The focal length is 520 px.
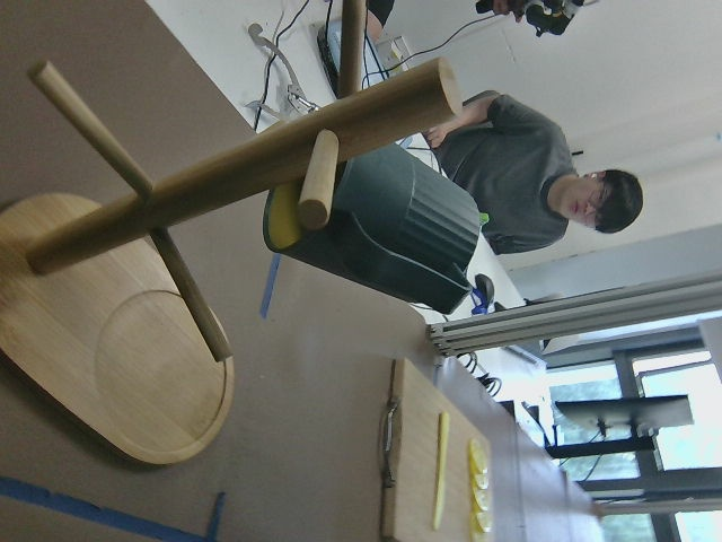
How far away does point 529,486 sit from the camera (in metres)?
1.143

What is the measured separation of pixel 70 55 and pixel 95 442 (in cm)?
28.7

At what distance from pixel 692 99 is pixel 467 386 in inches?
87.67

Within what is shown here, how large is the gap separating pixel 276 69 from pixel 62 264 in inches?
24.28

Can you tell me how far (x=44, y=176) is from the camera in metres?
0.361

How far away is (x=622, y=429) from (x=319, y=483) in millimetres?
1341

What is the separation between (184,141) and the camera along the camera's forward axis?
0.488m

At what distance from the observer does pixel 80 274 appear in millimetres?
357

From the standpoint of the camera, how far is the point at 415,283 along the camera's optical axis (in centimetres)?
25.2

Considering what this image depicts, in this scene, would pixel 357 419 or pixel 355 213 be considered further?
pixel 357 419

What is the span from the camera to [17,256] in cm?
32.5

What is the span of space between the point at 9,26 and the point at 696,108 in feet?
9.228

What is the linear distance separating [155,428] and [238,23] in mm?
636

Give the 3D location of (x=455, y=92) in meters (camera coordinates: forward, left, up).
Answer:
(0.209, -0.037, 0.073)

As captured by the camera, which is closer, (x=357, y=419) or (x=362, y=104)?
(x=362, y=104)

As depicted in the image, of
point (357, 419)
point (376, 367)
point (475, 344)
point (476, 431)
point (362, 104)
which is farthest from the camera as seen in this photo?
point (476, 431)

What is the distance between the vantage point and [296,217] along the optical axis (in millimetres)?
277

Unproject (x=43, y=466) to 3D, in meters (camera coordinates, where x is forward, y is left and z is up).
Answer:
(0.317, 0.193, -0.117)

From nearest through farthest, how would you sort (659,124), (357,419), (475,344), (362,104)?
1. (362,104)
2. (357,419)
3. (475,344)
4. (659,124)

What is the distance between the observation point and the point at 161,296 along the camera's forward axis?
0.412m

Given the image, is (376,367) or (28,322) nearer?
(28,322)

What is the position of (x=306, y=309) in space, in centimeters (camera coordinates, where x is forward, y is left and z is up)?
(59.2, 6.2, -4.1)

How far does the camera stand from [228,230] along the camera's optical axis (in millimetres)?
511
